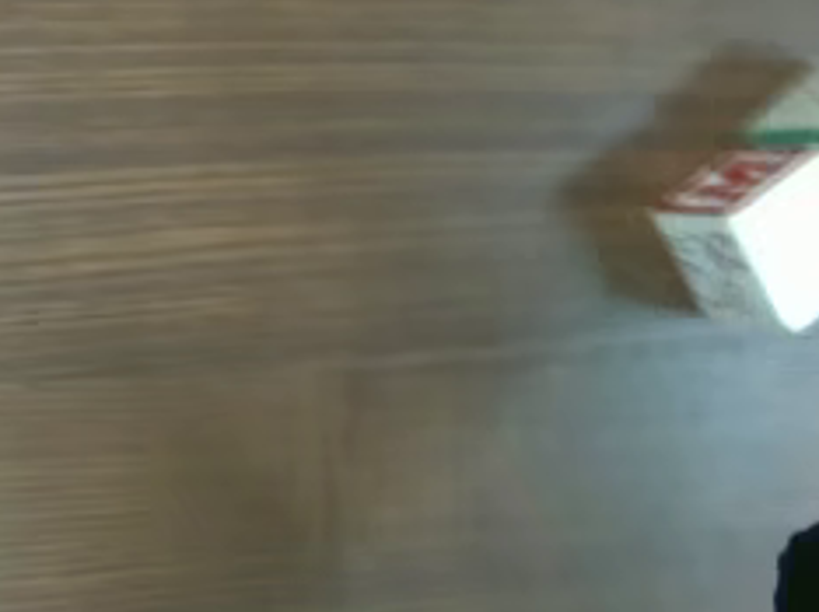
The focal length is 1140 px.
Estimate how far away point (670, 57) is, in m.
0.272
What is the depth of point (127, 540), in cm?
23.3
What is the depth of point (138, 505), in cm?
23.4
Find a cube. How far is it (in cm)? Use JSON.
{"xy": [764, 232], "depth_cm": 24.3}
